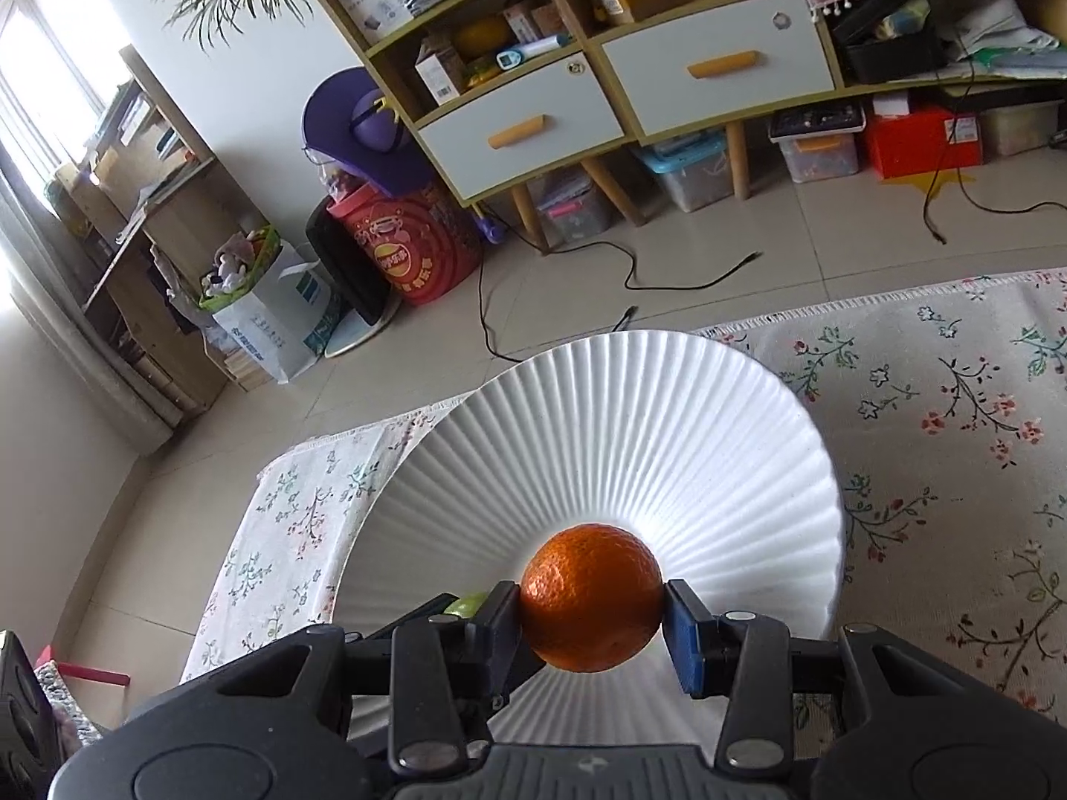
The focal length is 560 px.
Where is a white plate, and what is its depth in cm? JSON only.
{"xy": [667, 438], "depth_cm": 21.9}
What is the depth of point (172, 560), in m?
1.240
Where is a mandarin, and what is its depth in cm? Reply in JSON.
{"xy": [592, 592], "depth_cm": 12.6}
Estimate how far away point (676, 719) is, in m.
0.147
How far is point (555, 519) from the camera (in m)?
0.242
